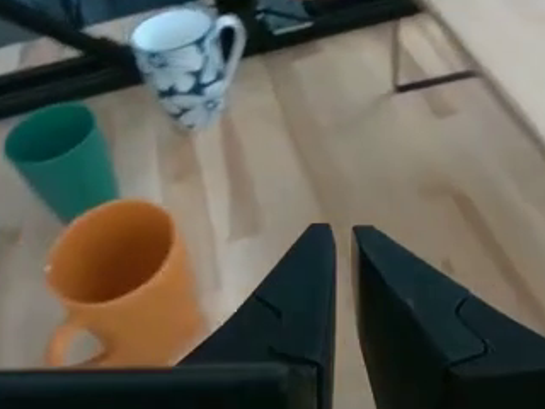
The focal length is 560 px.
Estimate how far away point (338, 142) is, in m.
0.554
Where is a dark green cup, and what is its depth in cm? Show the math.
Pixel: (68, 171)
Endpoints: (24, 180), (105, 140)
Apparent size = √((105 - 24)² + (180 - 140)²) = 90 px
Real size ≈ 7.0 cm
Depth = focal length × real size / apparent size = 560 × 7.0 / 90 = 43.6 cm
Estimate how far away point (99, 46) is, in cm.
63.8
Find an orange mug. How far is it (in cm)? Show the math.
Pixel: (131, 302)
Endpoints: (48, 282), (193, 282)
Apparent size = 193 - 48 = 145 px
Real size ≈ 9.1 cm
Depth = focal length × real size / apparent size = 560 × 9.1 / 145 = 35.1 cm
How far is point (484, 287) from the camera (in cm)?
41.3
